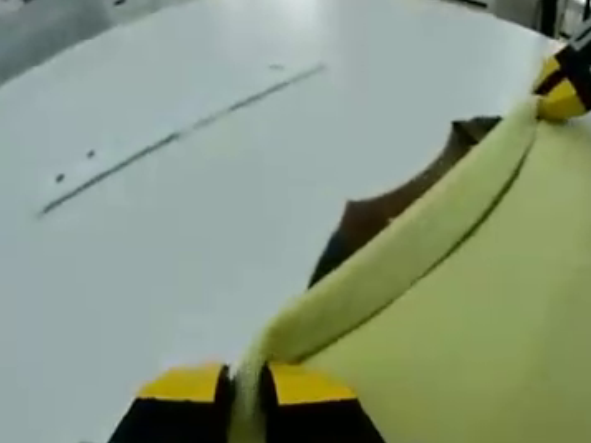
Q1. What is the distance between the camera and pixel column 336, row 53?
A1. 34.5 centimeters

Q2. State how much farther from the camera the brown template at column 409, row 184 is than the yellow garment at column 527, row 306.
A2. 6.1 centimeters

Q3. From this vantage point, how far off is pixel column 73, row 313?
A3. 15.4 centimeters

